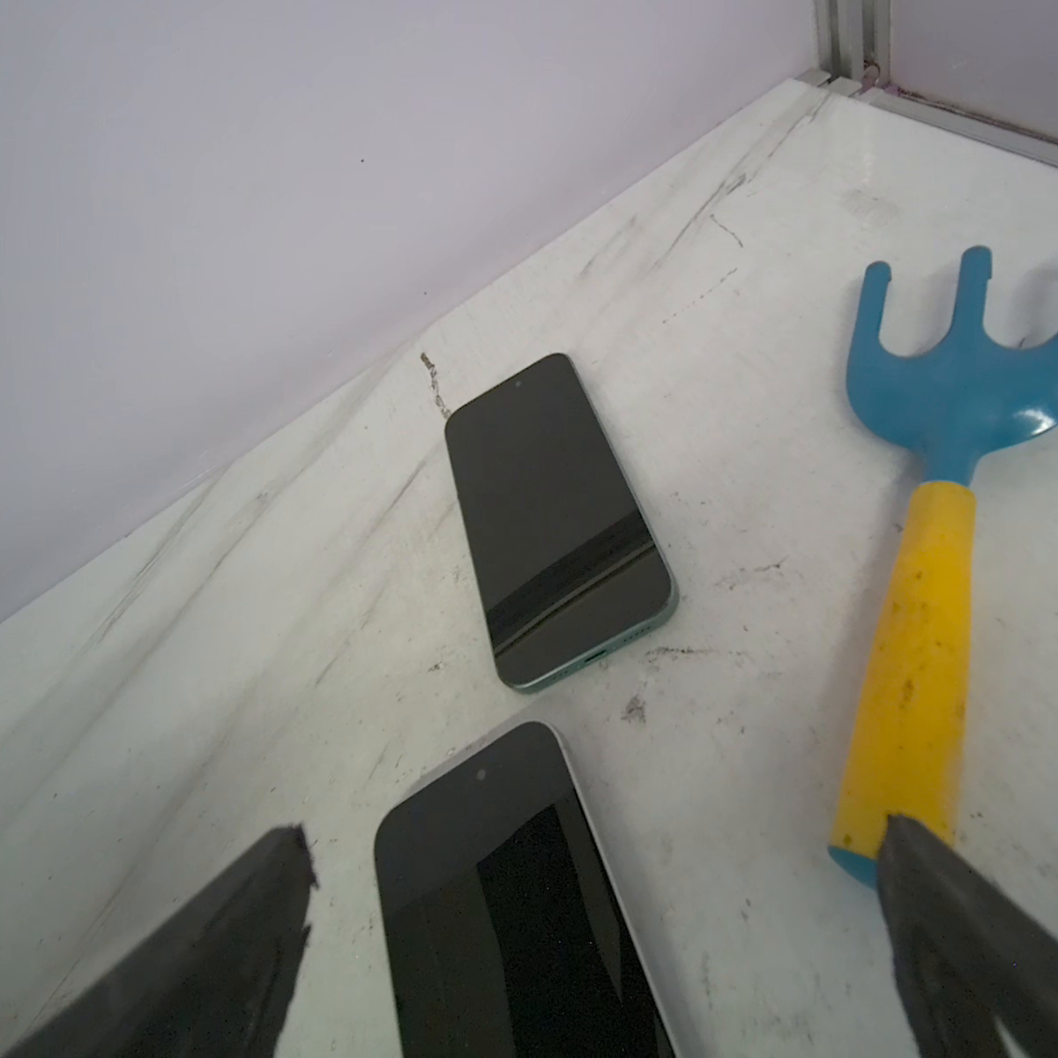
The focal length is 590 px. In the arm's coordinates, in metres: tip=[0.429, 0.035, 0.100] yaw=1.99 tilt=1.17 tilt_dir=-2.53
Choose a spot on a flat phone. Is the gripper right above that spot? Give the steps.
Flat phone: at (510, 917)
Going straight down, the gripper lands at: (717, 920)
Offset right in the image ≈ -0.056 m
Offset up in the image ≈ 0.002 m
Image right, in the arm's axes = (cos(yaw), sin(yaw)) = (cos(1.99), sin(1.99)) = (-0.407, 0.913)
Image up, in the arm's axes = (-sin(yaw), cos(yaw)) = (-0.913, -0.407)
Move = offset right × image right + offset up × image up = -0.056 × (-0.407, 0.913) + 0.002 × (-0.913, -0.407) = (0.021, -0.052) m
New position = tip + move = (0.429, 0.035) + (0.021, -0.052) = (0.450, -0.017) m
Length of the move = √(0.021² + (-0.052)²) = 0.056 m
Lined up (within 0.02 m)? 0.056 ≥ 0.02, so no
